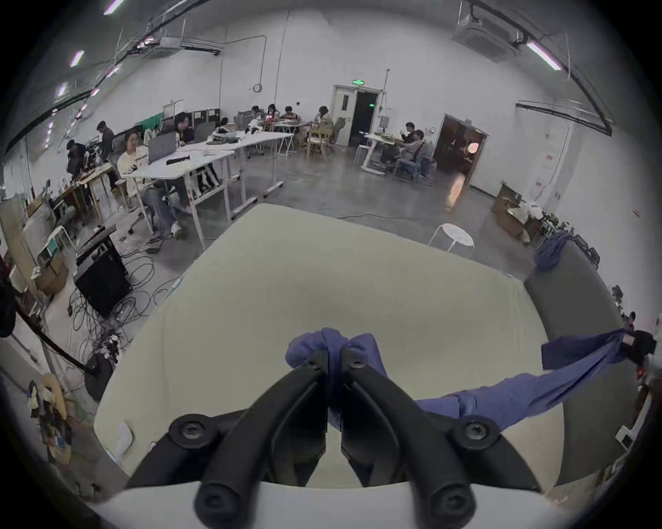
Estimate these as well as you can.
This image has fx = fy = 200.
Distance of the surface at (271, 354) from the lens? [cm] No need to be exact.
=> 53 cm.
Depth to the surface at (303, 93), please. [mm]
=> 4659 mm.
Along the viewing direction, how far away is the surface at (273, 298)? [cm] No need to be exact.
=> 68 cm.
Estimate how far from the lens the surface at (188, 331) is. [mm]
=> 512 mm.
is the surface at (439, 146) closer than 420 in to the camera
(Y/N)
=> Y.
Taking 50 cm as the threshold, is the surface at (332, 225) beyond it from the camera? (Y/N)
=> Y.
